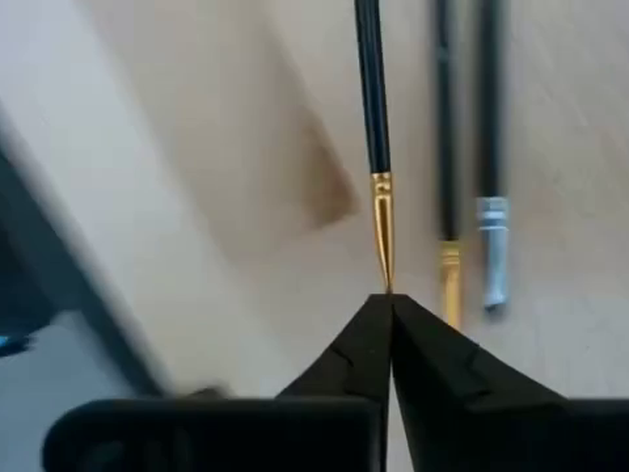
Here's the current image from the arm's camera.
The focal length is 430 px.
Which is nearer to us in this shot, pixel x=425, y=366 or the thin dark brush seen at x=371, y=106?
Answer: I'd say pixel x=425, y=366.
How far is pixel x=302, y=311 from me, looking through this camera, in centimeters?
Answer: I'd say 13.3 centimeters.
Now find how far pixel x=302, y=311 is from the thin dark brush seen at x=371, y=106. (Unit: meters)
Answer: I get 0.064 meters.
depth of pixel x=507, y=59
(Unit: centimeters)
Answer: Somewhere near 10.0 centimeters.
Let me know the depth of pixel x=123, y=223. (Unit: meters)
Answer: About 0.138 meters from the camera.
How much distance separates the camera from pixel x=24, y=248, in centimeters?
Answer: Its depth is about 14.7 centimeters.
